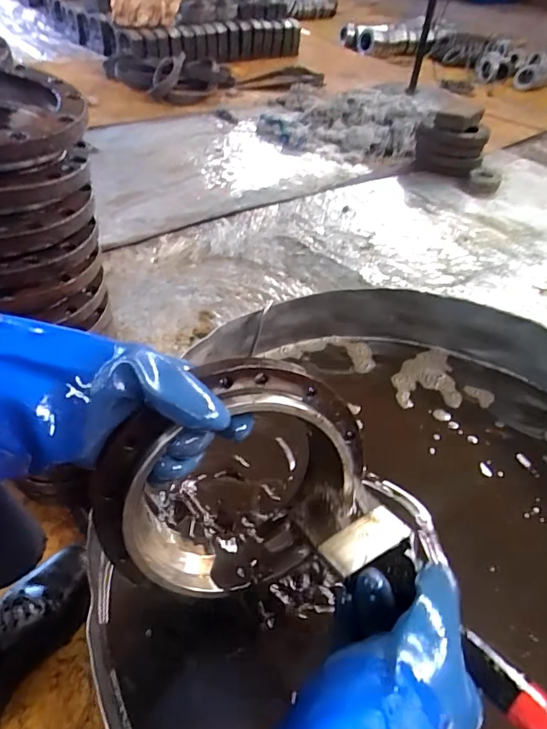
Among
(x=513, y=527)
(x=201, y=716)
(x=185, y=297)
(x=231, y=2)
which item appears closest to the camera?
(x=201, y=716)

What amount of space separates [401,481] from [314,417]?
0.217m

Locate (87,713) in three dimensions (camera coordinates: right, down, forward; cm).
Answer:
(-23.8, 44.7, 61.1)

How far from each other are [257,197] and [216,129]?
0.556 m

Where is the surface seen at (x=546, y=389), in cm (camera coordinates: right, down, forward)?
(33.8, 3.1, 59.0)

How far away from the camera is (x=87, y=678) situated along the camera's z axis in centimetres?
63.9

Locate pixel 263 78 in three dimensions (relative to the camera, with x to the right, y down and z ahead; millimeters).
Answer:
(-45, -1357, 2259)

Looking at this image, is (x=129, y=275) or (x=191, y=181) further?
(x=191, y=181)

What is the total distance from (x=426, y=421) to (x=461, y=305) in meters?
0.154

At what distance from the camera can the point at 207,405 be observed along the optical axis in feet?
0.918

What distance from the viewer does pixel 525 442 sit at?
543 mm

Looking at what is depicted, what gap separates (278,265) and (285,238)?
0.393ft

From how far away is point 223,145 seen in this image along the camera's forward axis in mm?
1782

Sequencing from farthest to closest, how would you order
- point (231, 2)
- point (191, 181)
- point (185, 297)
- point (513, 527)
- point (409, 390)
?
point (231, 2)
point (191, 181)
point (185, 297)
point (409, 390)
point (513, 527)

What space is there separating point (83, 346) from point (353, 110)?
73.92 inches

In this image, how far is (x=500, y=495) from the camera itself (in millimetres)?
497

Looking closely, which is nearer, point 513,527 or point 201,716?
point 201,716

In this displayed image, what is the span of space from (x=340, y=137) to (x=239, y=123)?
406 mm

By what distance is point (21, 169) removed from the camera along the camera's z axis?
43.6 cm

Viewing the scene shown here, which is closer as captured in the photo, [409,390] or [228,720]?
[228,720]

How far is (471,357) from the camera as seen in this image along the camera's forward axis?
625 millimetres

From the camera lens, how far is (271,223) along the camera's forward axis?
135.0cm

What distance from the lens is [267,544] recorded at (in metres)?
0.393
